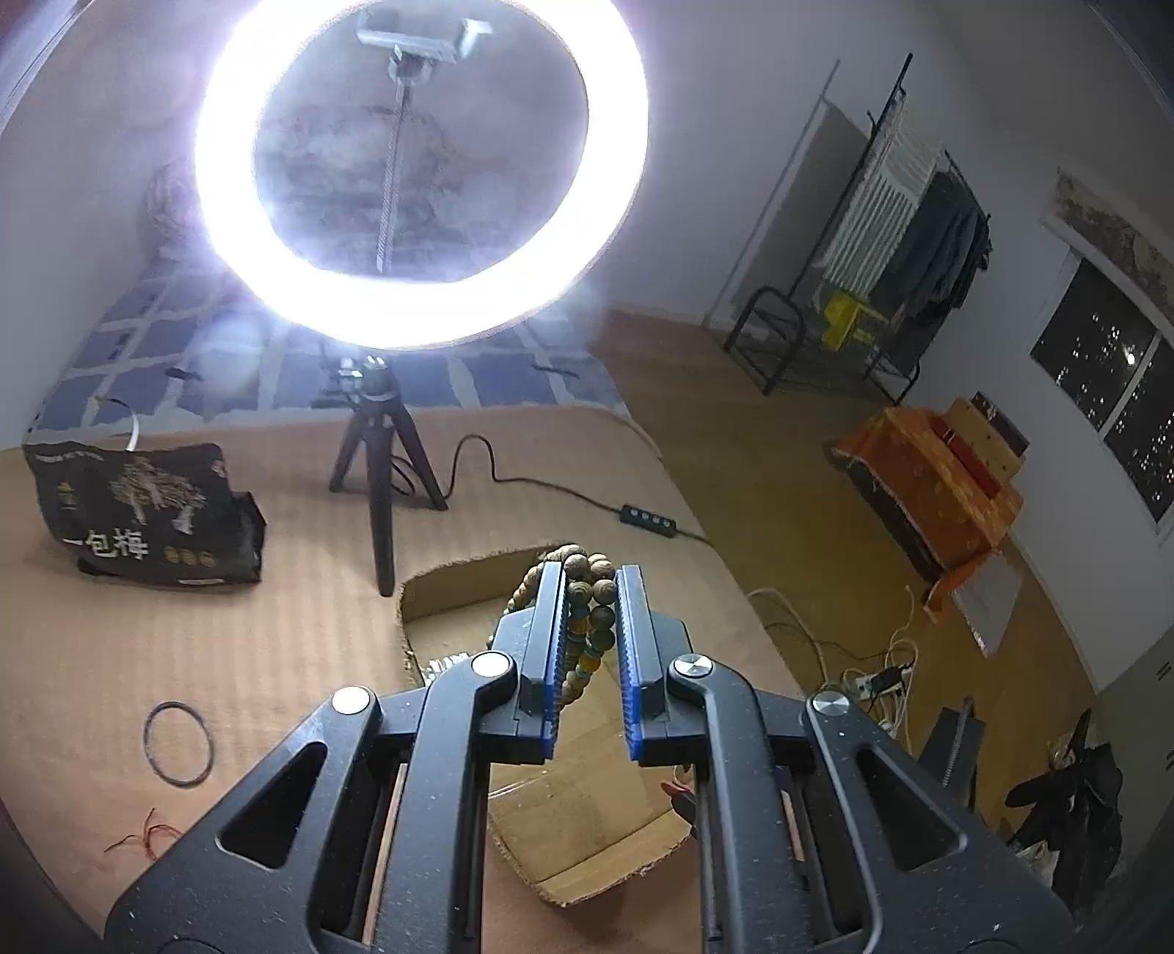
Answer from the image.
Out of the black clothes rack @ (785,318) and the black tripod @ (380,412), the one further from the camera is the black clothes rack.
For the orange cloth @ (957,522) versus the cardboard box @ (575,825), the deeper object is the orange cloth.
